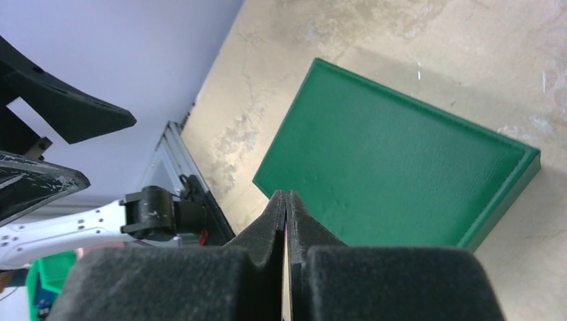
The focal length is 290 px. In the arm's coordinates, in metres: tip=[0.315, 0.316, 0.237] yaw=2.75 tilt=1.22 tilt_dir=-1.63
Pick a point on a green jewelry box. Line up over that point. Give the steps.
Green jewelry box: pixel (408, 177)
Going straight down, the gripper lands at: (392, 206)
Offset right in the picture ≈ 0.015 m
Offset up in the picture ≈ 0.024 m
Picture right, in the arm's axes = (cos(yaw), sin(yaw)) = (cos(2.75), sin(2.75)) = (-0.924, 0.382)
Picture up, in the arm's axes = (-sin(yaw), cos(yaw)) = (-0.382, -0.924)
Move = offset right × picture right + offset up × picture up = 0.015 × (-0.924, 0.382) + 0.024 × (-0.382, -0.924) = (-0.023, -0.016) m
Goal = tip + move = (0.315, 0.316) + (-0.023, -0.016) = (0.292, 0.300) m
Length of the move = √((-0.023)² + (-0.016)²) = 0.028 m
Already lined up (within 0.02 m)? 0.028 ≥ 0.02, so no
